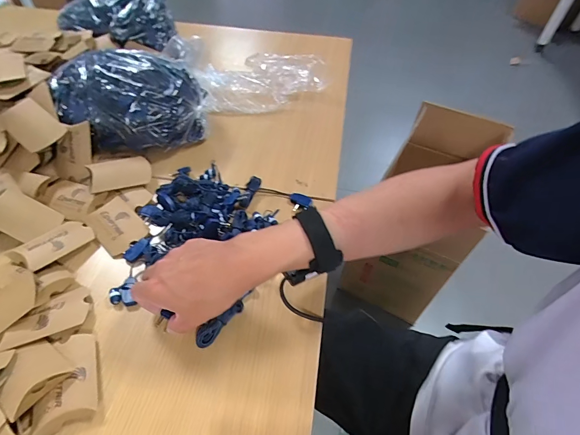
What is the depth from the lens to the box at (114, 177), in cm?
50.2
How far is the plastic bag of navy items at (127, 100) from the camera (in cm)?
54.3
